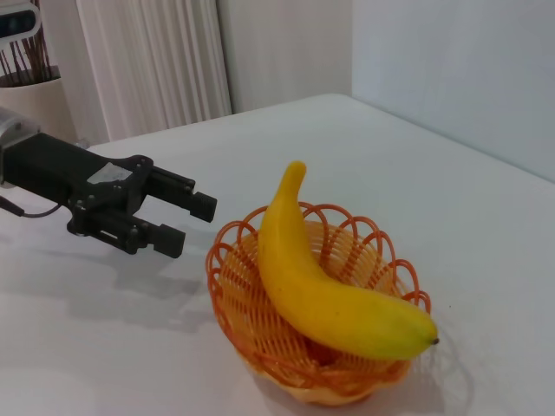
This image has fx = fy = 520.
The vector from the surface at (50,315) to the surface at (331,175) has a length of 30.2 centimeters.
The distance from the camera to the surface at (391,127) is 66.9 centimeters.
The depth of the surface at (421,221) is 46.0 centimeters.
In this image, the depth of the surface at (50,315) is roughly 38.8 centimeters.
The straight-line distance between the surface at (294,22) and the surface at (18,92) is 111.6 centimeters.
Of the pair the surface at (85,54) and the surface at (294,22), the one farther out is the surface at (85,54).
